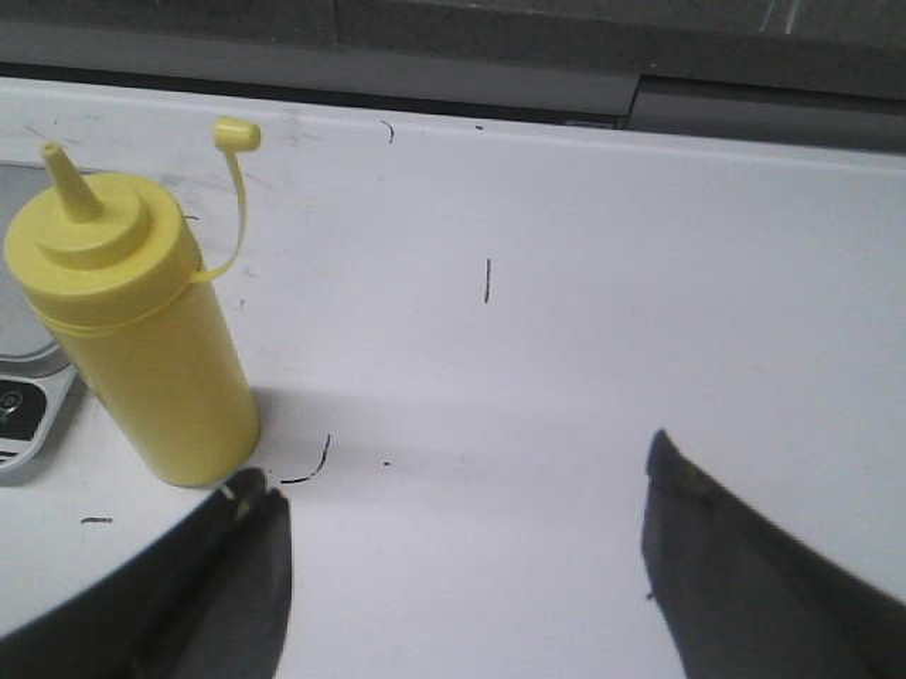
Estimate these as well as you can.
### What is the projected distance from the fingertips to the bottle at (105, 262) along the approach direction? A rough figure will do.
13 cm

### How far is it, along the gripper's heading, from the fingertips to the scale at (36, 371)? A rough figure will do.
24 cm

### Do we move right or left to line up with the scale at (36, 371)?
left

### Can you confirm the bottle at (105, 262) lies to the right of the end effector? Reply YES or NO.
NO

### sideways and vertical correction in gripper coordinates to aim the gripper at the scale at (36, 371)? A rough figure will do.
left: 22 cm, then down: 8 cm

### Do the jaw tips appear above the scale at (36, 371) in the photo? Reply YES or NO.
NO

